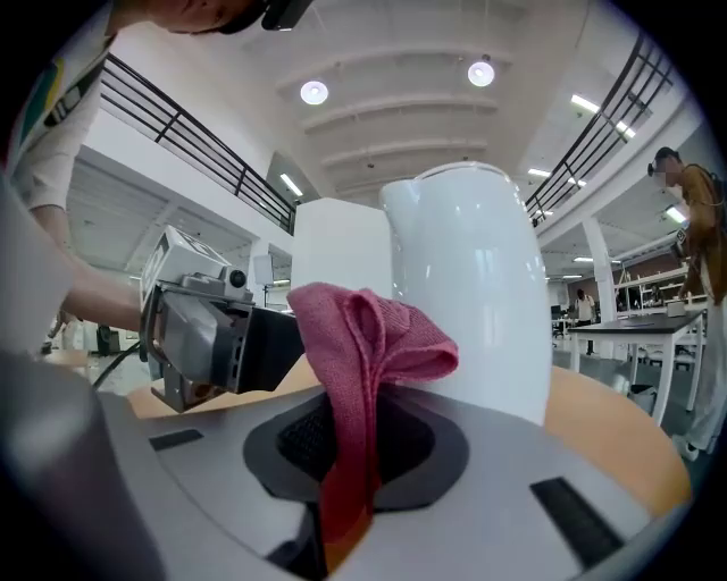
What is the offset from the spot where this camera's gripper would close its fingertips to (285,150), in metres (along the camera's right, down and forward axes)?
(-1.813, -3.763, 3.179)

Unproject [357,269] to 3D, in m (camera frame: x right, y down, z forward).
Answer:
(-0.034, -0.550, 3.129)

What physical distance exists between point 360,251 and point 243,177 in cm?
254.2

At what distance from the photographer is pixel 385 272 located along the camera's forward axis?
3017mm

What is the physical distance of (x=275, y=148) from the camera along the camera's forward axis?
302.6cm

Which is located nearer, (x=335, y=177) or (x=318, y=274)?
(x=318, y=274)

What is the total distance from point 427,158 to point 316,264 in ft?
17.104

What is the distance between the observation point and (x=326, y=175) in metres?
5.211

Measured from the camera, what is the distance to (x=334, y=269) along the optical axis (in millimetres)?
3232

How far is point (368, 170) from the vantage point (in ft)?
17.213

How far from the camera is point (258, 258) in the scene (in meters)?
2.138

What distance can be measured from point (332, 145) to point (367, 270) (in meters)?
4.565

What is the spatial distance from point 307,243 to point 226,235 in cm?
163.3

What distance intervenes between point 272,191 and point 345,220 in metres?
1.736

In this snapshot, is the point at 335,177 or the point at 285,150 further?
the point at 335,177

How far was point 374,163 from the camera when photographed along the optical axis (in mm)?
4960

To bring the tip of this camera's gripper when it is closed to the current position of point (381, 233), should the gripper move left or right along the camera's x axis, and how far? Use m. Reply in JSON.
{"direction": "right", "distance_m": 0.425}

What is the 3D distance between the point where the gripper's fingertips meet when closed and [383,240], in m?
3.248

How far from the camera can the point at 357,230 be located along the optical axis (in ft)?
10.612

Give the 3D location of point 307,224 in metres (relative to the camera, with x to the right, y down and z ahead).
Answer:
(-1.142, -1.664, 3.532)

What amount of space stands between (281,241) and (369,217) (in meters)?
1.835

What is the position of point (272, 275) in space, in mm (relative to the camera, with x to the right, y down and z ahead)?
(-1154, -322, 2132)

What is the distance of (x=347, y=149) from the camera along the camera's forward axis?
4442mm
